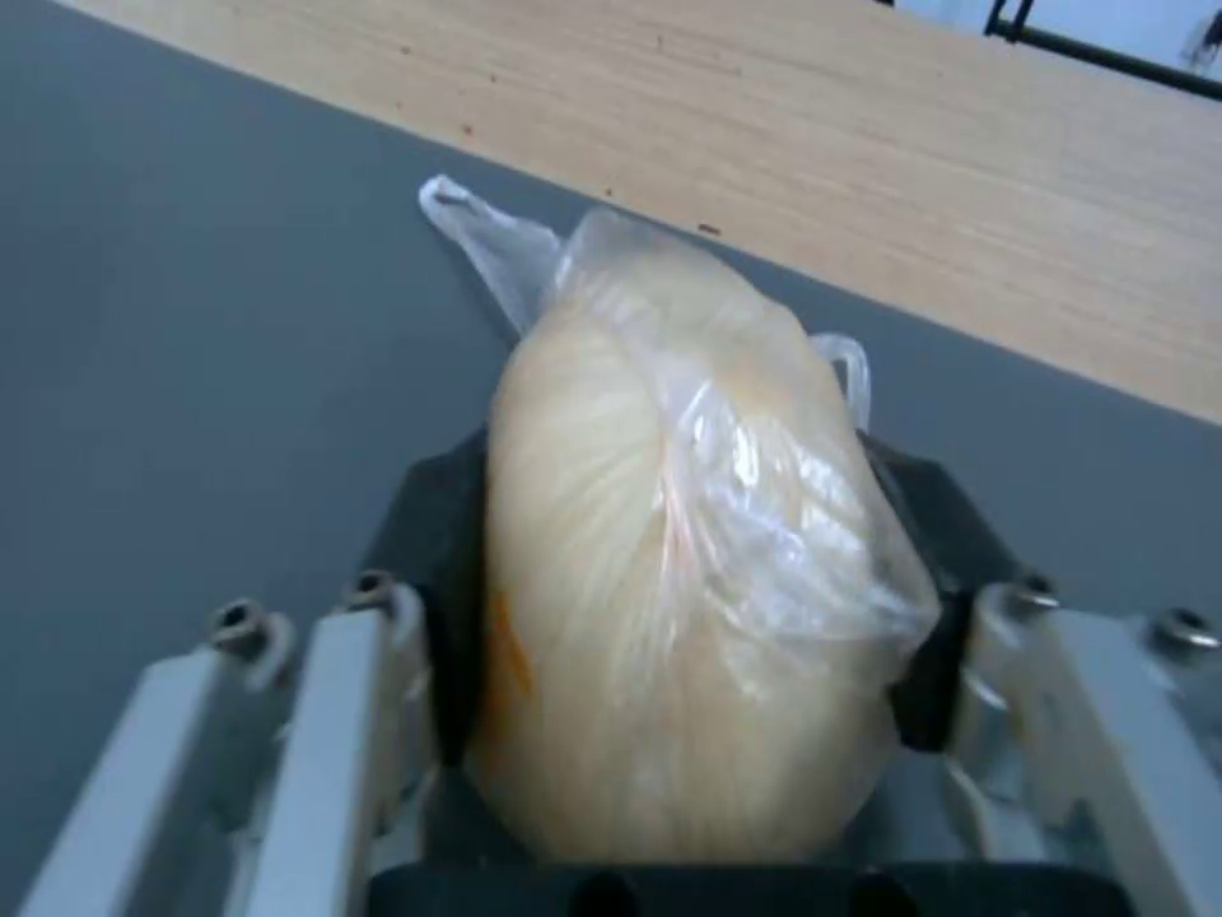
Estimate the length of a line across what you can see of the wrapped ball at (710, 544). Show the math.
True size ≈ 6.2 cm
Edges: (485, 528), (923, 560)
Apparent size = sqrt((923 - 485)^2 + (560 - 528)^2) = 439 px
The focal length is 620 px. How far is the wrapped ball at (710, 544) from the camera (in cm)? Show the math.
Distance = focal length * true size / apparent size = 620 * 6.2 / 439 = 8.8 cm
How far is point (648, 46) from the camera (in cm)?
26.1
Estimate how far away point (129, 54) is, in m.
0.201
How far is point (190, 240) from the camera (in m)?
0.156
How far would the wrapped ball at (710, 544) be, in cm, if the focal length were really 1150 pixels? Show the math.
Distance = focal length * true size / apparent size = 1150 * 6.2 / 439 = 16.2 cm
